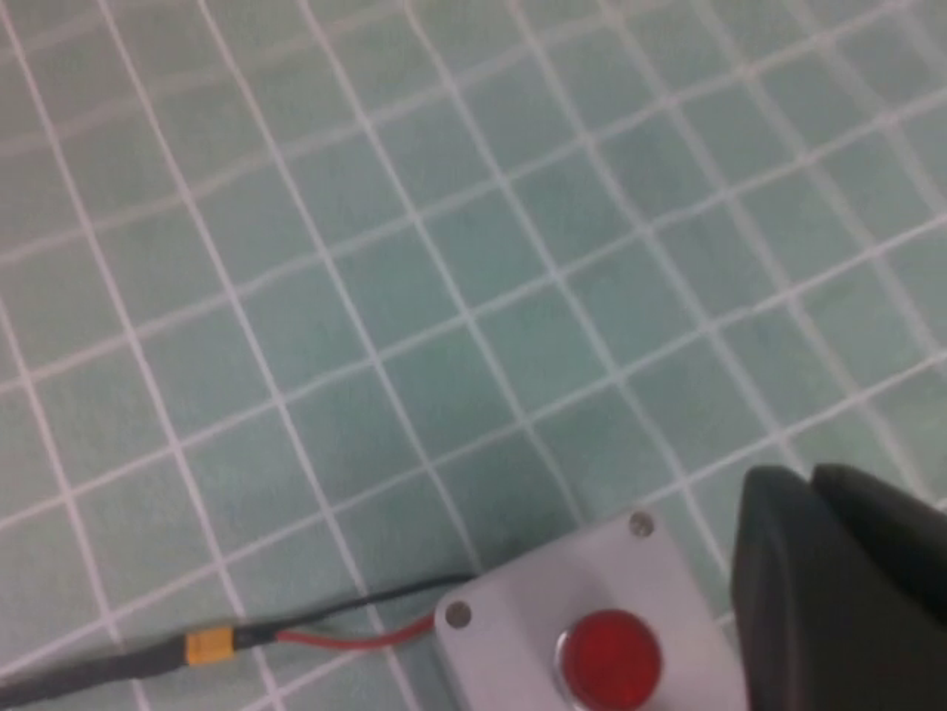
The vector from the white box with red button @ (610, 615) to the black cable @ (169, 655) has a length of 15.6 centimeters.
